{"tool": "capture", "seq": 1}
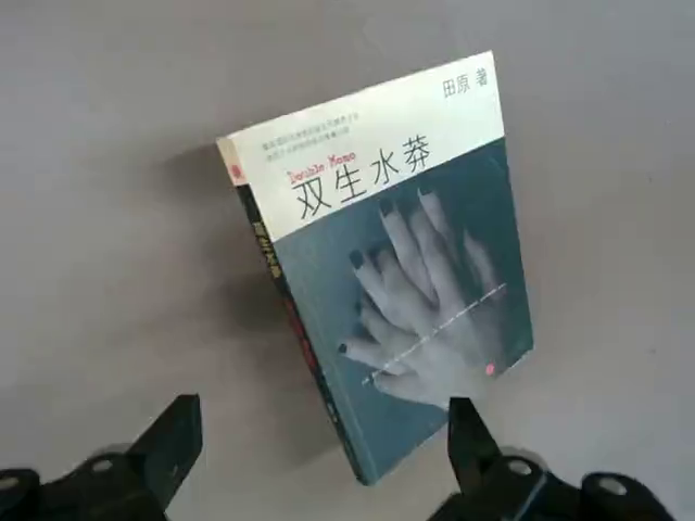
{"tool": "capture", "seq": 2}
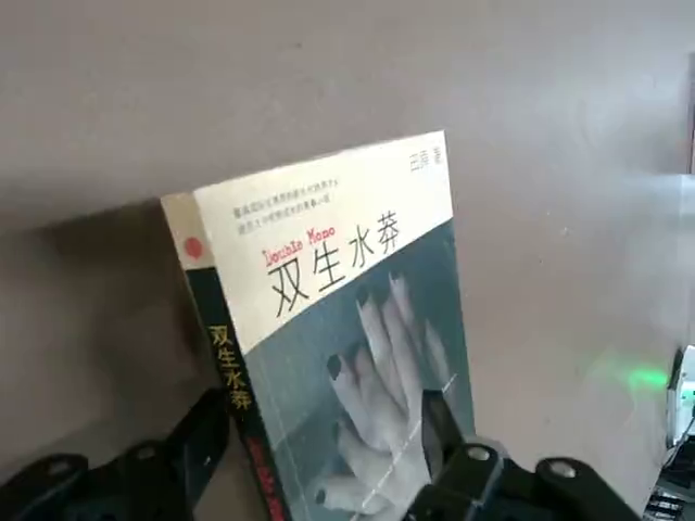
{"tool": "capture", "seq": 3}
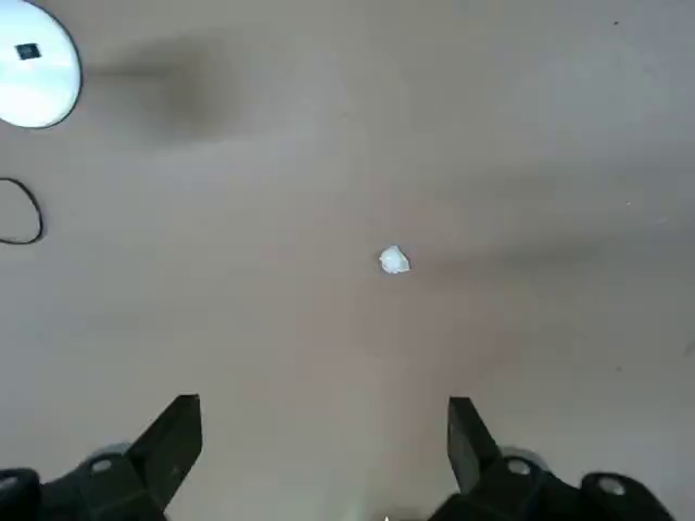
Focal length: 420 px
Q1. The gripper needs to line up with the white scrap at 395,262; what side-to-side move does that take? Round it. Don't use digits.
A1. Right six centimetres.

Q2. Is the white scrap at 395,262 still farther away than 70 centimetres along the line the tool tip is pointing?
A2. No.

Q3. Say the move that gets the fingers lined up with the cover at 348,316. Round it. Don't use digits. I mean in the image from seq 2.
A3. Right one centimetre, up three centimetres.

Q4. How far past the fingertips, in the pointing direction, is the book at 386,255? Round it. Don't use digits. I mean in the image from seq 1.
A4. Eight centimetres.

